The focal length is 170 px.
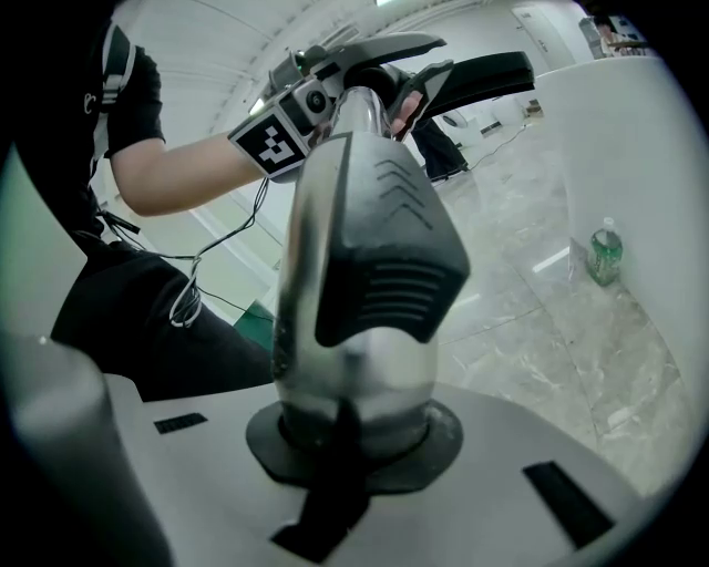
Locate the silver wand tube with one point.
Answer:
(345, 333)

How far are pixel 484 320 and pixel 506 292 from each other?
0.14 m

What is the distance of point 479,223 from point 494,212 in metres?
0.12

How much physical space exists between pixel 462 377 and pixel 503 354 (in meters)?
0.14

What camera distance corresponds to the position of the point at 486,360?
418 mm

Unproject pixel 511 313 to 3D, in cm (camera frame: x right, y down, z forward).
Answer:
(51.5, 9.8, 44.2)

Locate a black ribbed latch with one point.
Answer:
[388, 256]

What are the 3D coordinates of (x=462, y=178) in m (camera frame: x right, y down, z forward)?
(1.105, -1.118, 1.423)

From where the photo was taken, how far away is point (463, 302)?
61.8 centimetres

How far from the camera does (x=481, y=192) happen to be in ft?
3.38

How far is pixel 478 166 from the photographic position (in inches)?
53.50

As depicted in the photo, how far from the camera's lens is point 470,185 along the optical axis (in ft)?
4.00

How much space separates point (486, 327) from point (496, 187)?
1126mm

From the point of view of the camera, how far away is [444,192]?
4.928 feet

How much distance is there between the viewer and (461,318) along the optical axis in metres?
0.58

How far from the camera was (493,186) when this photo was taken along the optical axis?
0.96 m
